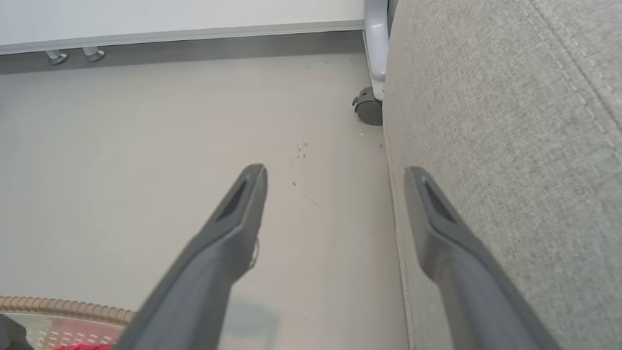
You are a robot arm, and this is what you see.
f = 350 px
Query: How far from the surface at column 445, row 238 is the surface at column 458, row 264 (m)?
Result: 0.008m
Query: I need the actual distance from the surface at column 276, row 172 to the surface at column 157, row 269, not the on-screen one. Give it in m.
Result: 0.220m
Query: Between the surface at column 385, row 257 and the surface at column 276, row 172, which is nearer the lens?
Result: the surface at column 385, row 257
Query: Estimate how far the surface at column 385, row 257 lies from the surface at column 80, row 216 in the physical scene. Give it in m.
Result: 0.467m
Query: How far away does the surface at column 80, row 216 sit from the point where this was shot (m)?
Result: 0.537m
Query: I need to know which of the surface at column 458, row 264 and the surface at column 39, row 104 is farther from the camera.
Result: the surface at column 39, row 104
